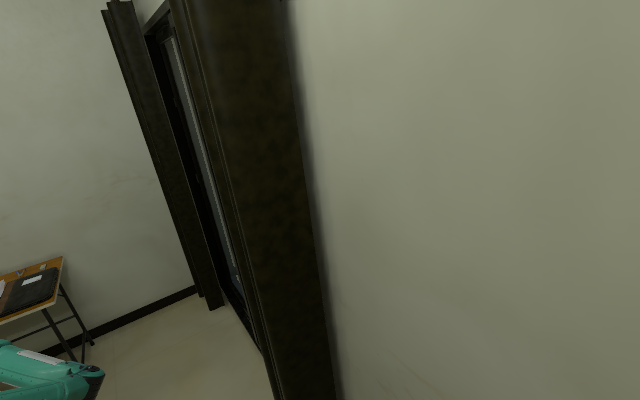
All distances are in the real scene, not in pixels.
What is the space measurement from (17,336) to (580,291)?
10.386 feet

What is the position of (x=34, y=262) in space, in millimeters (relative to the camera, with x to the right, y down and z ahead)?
(-1935, 424, 2163)

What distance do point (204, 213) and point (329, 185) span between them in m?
2.142

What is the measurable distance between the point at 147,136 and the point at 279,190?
1907 mm

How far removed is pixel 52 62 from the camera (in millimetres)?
1931

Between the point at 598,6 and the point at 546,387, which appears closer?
the point at 598,6

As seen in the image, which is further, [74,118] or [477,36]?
[74,118]

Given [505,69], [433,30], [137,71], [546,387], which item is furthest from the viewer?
[137,71]

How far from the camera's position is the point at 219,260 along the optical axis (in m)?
2.808

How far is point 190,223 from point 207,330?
85.4 cm

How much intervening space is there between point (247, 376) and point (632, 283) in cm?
218.0

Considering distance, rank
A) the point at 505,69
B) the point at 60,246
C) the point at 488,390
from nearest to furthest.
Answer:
the point at 505,69
the point at 488,390
the point at 60,246

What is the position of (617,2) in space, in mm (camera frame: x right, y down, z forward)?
(232, -154, 249)

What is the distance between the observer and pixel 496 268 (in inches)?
16.42

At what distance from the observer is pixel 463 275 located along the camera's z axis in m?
0.468

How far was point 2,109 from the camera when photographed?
187.0 cm

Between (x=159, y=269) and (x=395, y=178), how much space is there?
264.3cm

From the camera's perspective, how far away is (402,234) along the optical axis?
55.3 cm

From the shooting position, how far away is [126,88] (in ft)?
7.120

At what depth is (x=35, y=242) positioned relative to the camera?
2135 mm

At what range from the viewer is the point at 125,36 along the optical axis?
1779 millimetres

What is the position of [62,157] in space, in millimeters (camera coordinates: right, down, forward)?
(-1683, -278, 2086)

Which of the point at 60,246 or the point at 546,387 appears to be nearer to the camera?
the point at 546,387
